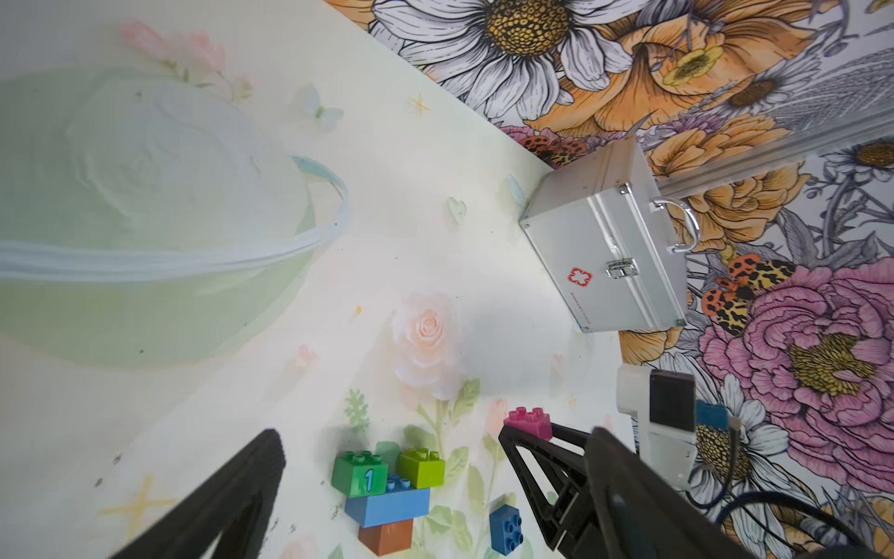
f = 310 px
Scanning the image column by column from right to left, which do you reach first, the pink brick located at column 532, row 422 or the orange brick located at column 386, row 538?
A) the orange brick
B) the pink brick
B) the pink brick
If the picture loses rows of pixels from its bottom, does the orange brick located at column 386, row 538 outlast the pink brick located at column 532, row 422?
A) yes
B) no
B) no
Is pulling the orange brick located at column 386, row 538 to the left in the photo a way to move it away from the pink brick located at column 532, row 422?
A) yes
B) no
A) yes
